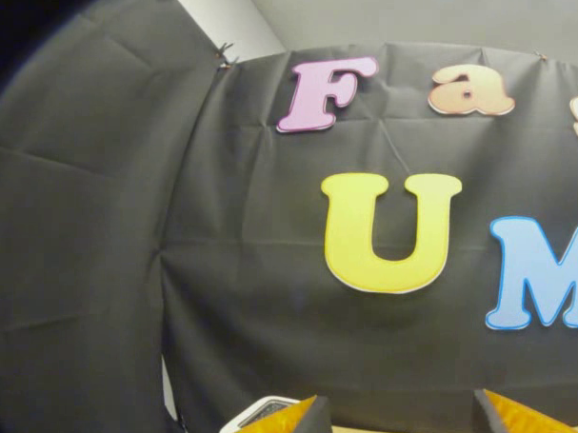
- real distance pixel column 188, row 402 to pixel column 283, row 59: 148.2 cm
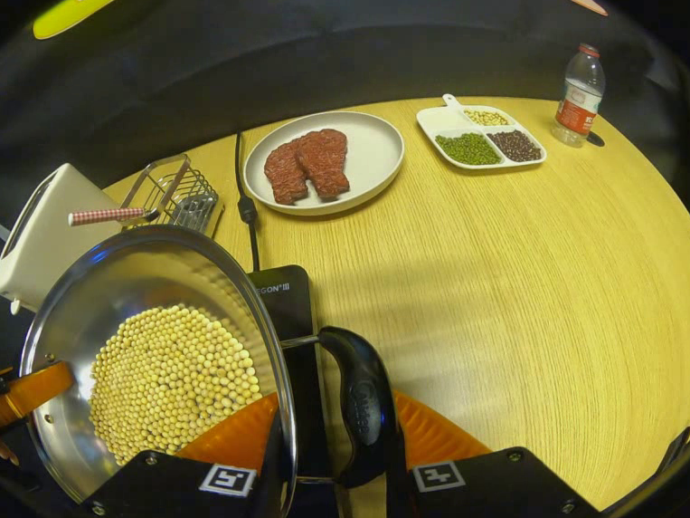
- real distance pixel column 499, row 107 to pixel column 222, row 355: 55.4 cm
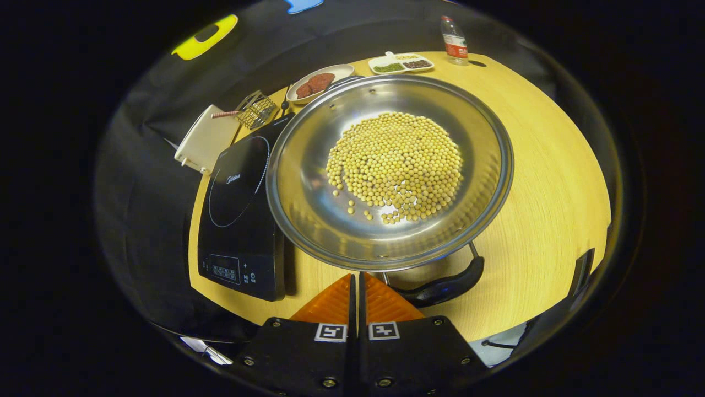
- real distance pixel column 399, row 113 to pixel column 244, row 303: 46.1 cm
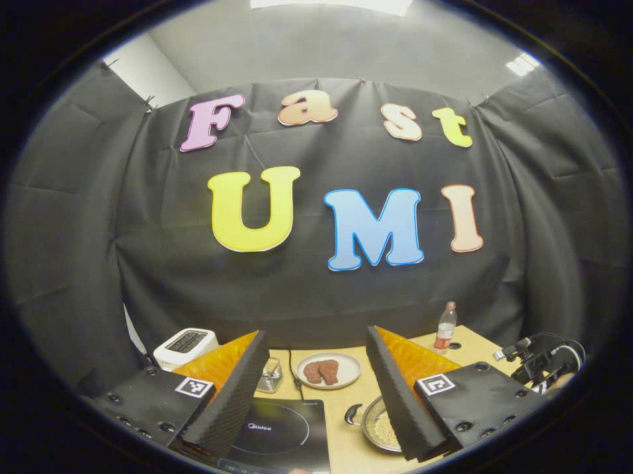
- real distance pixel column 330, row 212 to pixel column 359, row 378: 67.4 cm
